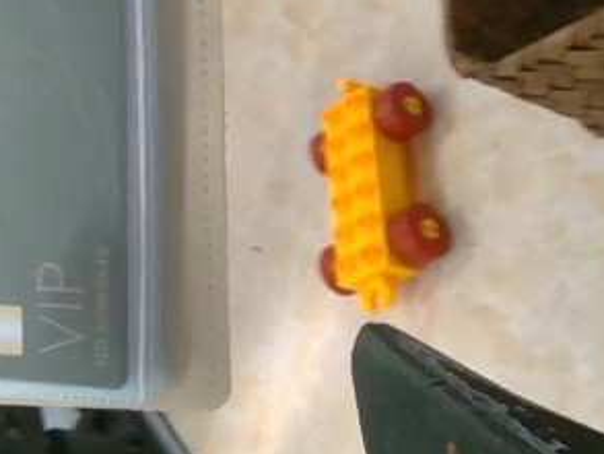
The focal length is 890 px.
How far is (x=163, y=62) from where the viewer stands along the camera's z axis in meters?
0.167

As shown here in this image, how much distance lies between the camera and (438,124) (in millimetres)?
446

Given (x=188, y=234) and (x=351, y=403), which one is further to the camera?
(x=351, y=403)

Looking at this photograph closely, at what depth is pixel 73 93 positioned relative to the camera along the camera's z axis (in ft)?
0.549

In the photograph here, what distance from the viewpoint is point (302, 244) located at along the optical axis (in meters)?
0.510

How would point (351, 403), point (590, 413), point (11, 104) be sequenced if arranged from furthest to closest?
point (351, 403)
point (590, 413)
point (11, 104)

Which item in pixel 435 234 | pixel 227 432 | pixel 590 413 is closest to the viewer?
pixel 590 413

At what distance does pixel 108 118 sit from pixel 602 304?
0.246m

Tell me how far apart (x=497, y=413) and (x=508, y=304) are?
292 mm

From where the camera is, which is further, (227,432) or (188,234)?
(227,432)

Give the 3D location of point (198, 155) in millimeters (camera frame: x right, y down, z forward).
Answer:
(-20, -14, 174)

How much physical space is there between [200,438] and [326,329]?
0.417ft

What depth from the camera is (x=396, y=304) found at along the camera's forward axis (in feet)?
1.456

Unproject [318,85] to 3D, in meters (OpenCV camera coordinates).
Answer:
(0.007, -0.081, 0.527)

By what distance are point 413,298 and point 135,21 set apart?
29.1cm

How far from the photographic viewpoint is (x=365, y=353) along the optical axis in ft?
0.481

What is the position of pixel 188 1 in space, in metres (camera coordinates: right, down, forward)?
(-0.022, -0.043, 0.168)

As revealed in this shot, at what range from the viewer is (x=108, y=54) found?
16.5cm

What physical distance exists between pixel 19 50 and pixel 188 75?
0.110ft

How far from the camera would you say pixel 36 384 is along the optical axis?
0.589 feet

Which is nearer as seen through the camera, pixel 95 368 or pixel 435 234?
pixel 95 368

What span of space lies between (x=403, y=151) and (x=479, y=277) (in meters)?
0.076

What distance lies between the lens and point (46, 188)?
17.1 cm
